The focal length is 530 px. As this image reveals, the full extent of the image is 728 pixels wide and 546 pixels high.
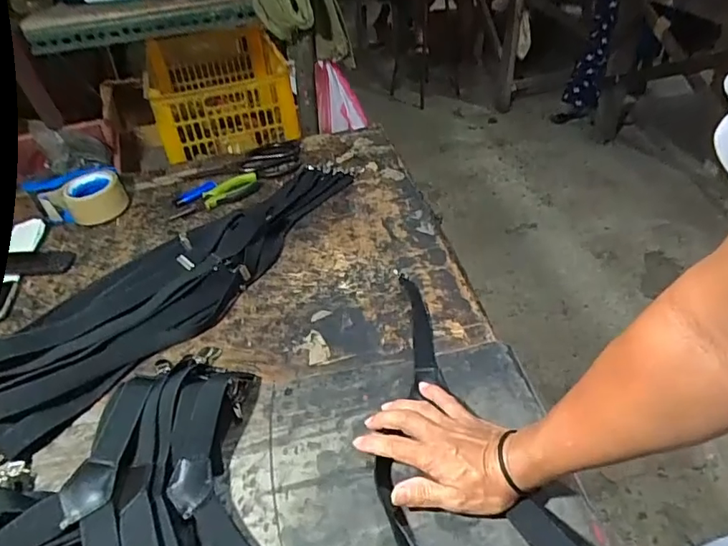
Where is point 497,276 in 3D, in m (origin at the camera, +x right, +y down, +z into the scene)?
(0.487, 0.014, 1.912)

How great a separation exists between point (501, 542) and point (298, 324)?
33.9 centimetres

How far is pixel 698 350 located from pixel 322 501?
1.148 ft

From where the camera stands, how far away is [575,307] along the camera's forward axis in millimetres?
1777

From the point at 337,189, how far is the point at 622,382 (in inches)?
23.57

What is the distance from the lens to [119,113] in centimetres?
149.6

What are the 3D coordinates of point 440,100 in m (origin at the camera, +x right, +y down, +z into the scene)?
(0.384, -0.867, 2.642)

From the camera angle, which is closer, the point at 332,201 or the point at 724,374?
the point at 724,374

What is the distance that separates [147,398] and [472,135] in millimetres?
2150

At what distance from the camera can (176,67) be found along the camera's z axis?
1.23 m

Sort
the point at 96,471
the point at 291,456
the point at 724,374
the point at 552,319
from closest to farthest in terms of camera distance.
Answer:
1. the point at 724,374
2. the point at 96,471
3. the point at 291,456
4. the point at 552,319

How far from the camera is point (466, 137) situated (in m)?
2.42

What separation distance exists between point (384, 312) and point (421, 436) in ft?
0.69

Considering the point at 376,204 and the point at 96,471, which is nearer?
the point at 96,471

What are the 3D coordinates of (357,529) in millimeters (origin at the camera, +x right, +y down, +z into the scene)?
(-6, 234, 478)

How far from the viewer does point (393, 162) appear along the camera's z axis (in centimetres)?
91.1

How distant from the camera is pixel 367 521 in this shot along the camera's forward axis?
1.580ft

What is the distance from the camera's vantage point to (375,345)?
25.01 inches

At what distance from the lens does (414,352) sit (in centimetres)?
61.6

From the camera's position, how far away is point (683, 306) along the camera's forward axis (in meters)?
0.30

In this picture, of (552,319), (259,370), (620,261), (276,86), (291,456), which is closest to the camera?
(291,456)

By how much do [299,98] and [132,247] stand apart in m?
0.40

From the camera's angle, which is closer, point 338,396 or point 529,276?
point 338,396
